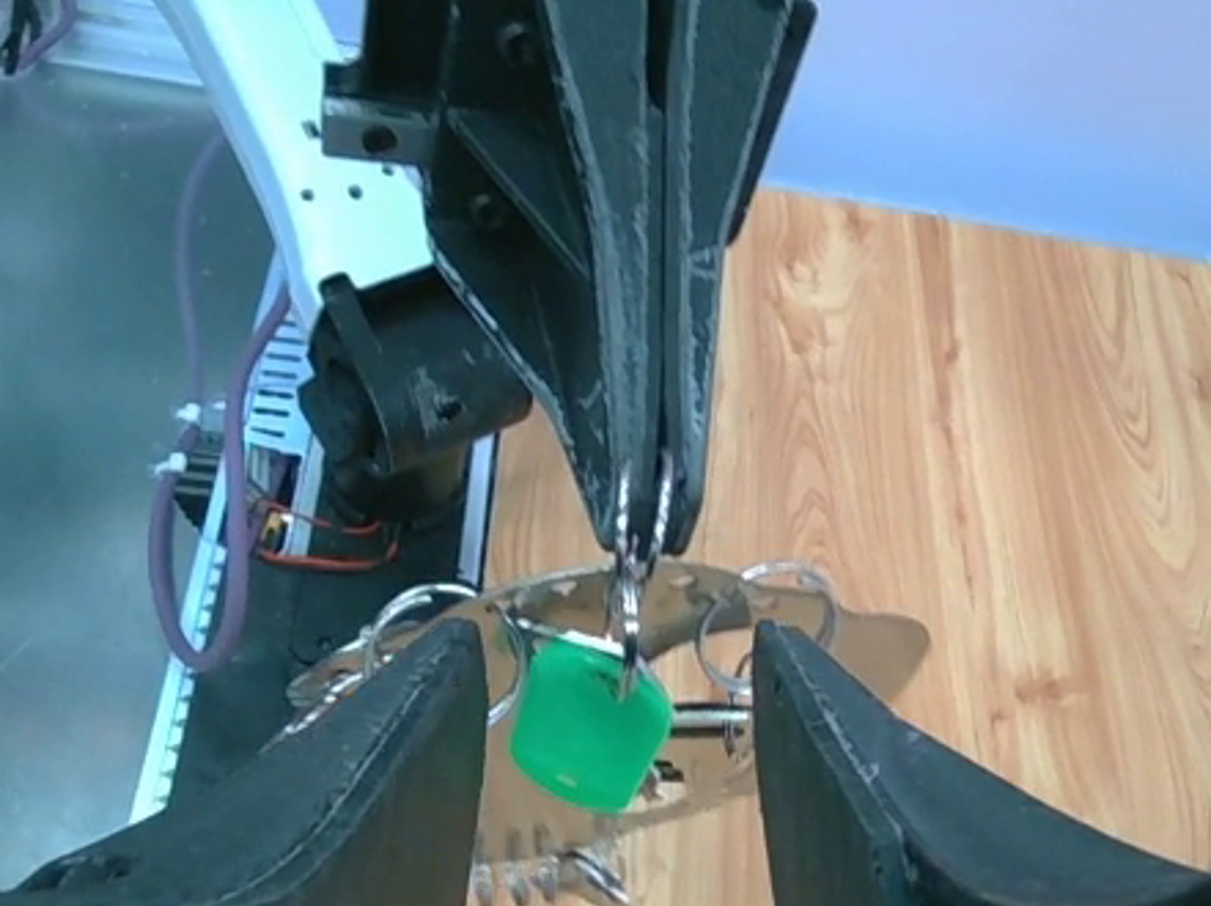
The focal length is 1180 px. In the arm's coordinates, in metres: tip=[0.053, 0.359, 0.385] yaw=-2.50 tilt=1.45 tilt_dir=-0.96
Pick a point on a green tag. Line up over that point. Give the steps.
Green tag: pixel (586, 739)
Where the gripper would land: (571, 681)
Error right in the picture ≈ 0.002 m
Error up in the picture ≈ -0.007 m
Picture right, in the arm's axes = (cos(yaw), sin(yaw)) = (cos(-2.50), sin(-2.50)) = (-0.801, -0.598)
Picture up, in the arm's axes = (-sin(yaw), cos(yaw)) = (0.598, -0.801)
Move = error right * picture right + error up * picture up = 0.002 * (-0.801, -0.598) + (-0.007) * (0.598, -0.801) = (-0.006, 0.004) m
New position = tip + move = (0.053, 0.359) + (-0.006, 0.004) = (0.047, 0.363) m
Distance to move = sqrt((-0.006)^2 + 0.004^2) = 0.007 m
Already lined up (within 0.02 m)? 0.007 < 0.02, so yes
